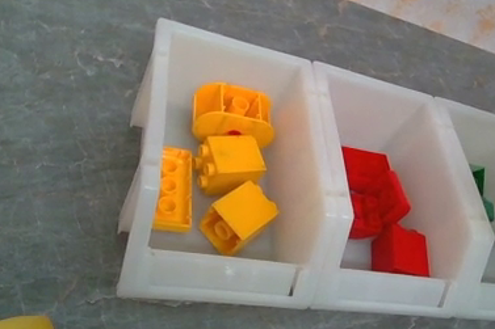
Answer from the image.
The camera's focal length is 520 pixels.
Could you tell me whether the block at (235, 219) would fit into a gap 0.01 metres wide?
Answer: No
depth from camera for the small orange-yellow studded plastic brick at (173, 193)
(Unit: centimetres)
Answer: 35.1 centimetres
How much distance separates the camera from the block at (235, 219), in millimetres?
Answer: 341 millimetres
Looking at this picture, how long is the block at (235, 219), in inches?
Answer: 1.9 inches
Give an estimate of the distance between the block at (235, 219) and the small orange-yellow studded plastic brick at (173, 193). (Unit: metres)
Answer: 0.047 metres
